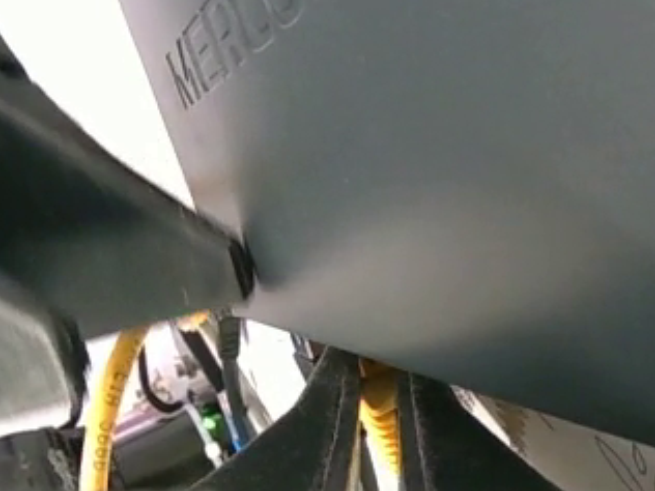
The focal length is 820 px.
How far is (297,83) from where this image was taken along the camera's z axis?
100 millimetres

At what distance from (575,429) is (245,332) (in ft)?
0.721

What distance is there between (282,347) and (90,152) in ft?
0.400

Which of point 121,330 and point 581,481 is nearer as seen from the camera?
point 581,481

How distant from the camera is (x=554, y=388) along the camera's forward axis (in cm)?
7.5

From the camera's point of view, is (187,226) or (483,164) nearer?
(483,164)

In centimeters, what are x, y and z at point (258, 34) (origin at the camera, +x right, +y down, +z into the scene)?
(-0.9, -2.7, 10.6)

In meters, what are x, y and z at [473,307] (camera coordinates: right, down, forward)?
(0.015, 0.006, 0.082)

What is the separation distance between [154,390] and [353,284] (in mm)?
368

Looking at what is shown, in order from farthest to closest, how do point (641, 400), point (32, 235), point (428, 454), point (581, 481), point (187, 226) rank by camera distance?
point (32, 235), point (187, 226), point (581, 481), point (428, 454), point (641, 400)

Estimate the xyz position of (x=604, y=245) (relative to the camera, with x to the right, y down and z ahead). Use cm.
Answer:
(2.0, 0.0, 5.9)

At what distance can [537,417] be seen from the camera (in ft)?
0.409

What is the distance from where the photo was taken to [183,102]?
0.151m

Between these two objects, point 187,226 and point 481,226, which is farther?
point 187,226

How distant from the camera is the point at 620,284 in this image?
5.9cm

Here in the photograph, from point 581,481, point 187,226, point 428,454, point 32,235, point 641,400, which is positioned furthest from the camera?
point 32,235

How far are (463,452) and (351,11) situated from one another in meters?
0.049

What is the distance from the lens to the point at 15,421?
122 mm

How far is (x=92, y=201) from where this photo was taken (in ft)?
0.535

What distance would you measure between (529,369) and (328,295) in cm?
4.8

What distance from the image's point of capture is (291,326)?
0.146 metres

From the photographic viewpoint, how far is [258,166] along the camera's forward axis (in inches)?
5.00
